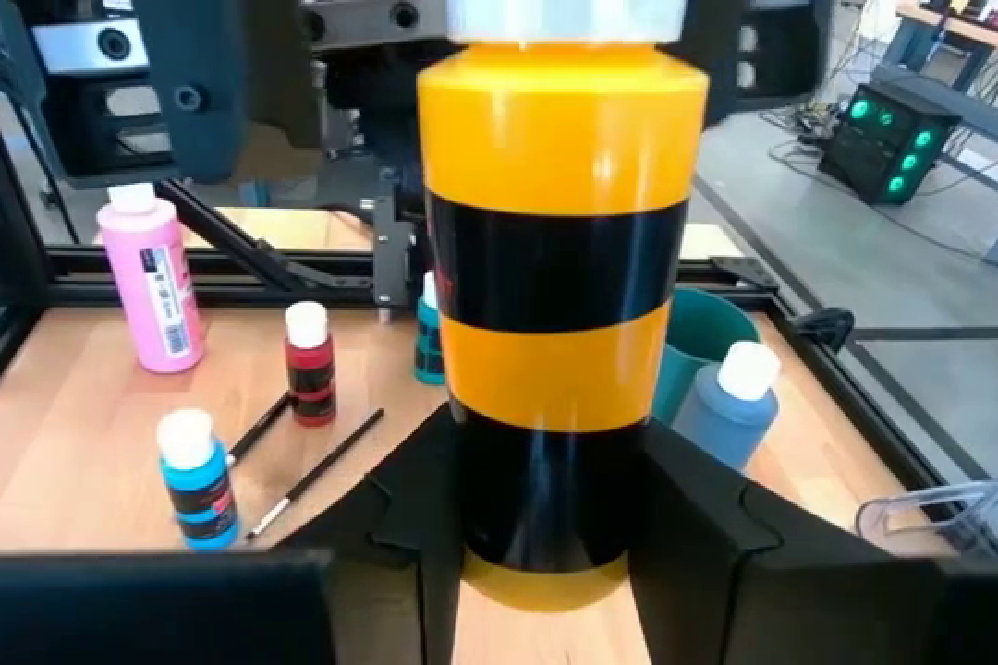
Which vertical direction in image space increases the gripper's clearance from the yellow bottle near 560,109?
down
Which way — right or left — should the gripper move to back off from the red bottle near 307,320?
right
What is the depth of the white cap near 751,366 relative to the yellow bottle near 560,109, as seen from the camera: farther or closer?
farther
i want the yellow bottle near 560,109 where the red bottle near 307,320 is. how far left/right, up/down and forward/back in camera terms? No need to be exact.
left by 0.13 m, down by 0.02 m and forward by 0.35 m
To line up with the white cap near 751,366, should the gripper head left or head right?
right
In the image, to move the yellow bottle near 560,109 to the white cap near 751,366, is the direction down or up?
down
